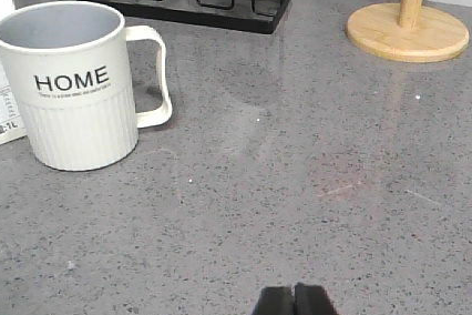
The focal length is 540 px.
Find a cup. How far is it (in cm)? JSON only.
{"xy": [62, 49], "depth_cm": 34.7}
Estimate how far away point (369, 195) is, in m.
0.395
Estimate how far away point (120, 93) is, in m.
0.390
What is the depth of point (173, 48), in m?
0.567
